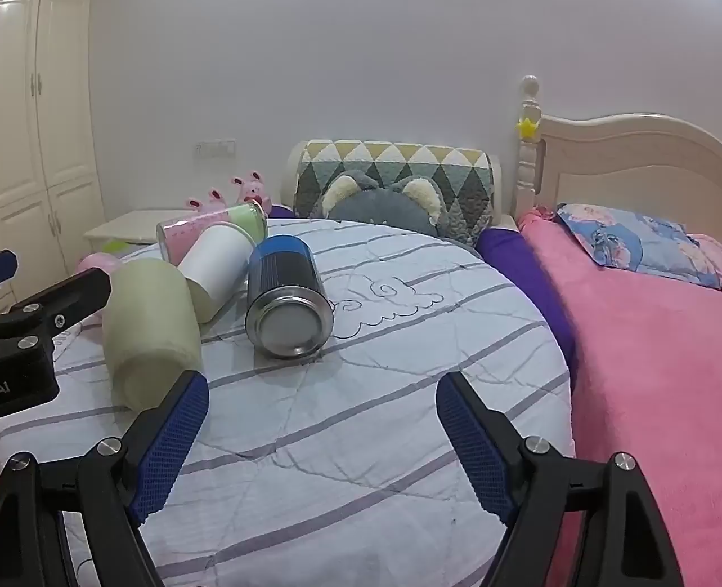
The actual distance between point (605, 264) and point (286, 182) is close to 1058 millimeters.
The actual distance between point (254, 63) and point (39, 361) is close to 1459 millimeters.
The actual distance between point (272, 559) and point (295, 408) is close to 103 millimeters.
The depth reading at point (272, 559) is 119 millimeters.
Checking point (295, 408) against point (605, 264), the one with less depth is point (295, 408).
